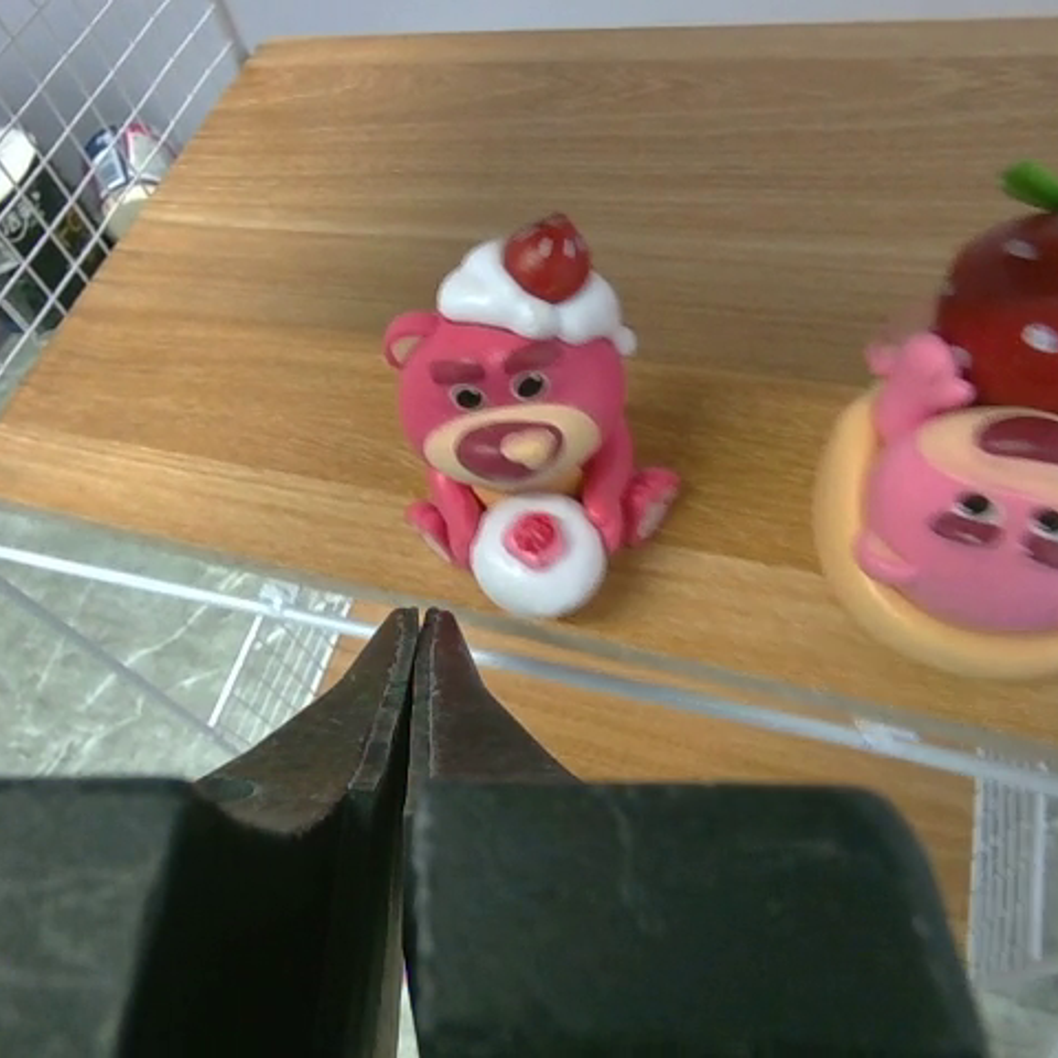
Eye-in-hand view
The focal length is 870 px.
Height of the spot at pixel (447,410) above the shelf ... 4.5 cm
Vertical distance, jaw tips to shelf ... 1.7 cm
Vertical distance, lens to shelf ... 14.9 cm
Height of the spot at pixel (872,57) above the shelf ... 0.0 cm
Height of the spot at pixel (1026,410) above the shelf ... 3.7 cm
